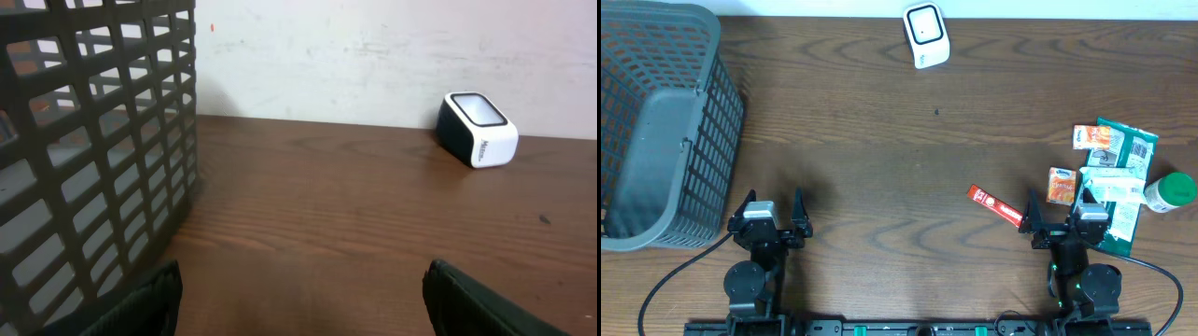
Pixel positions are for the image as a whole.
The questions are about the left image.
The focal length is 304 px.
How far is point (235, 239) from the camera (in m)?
0.333
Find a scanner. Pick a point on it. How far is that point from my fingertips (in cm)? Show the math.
Where the fingertips would meet: pixel (297, 274), depth ≈ 9.5 cm
Scanner: pixel (478, 130), depth ≈ 45.9 cm
Forward = object depth - fingertip depth = 45.9 - 9.5 = 36.4 cm
Right of the fingertips ≈ 27.1 cm
Down from the fingertips ≈ -9.1 cm
Distance = √(forward² + right² + down²) = √(36.4² + 27.1² + (-9.1)²) = 46.3 cm
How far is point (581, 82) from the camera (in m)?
0.557
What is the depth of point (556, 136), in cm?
62.2
